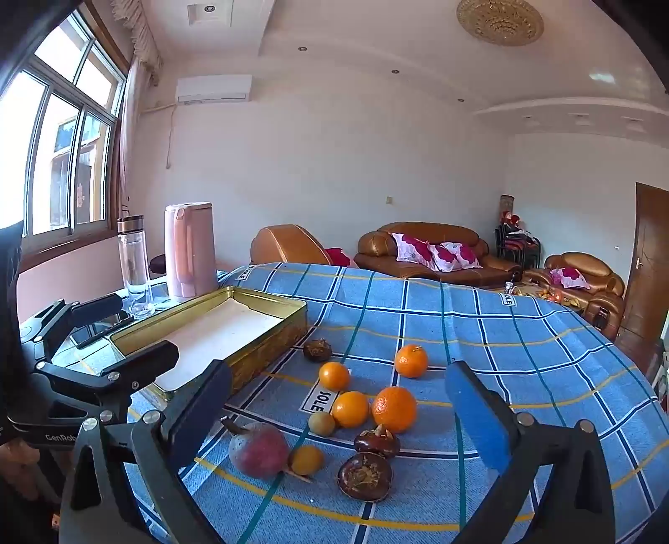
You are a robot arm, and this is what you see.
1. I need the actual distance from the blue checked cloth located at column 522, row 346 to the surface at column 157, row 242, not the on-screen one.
approximately 9.4 ft
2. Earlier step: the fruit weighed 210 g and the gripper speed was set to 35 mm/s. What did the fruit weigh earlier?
The fruit weighed 210 g.
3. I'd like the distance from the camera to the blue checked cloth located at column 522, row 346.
approximately 1.2 ft
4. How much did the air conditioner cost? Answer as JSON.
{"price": null, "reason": "can't tell from the photo"}
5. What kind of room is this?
It looks like a living room with brown leather sofas and a large window.
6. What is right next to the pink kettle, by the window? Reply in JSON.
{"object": "clear bottle", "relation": "next to", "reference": "pink kettle"}
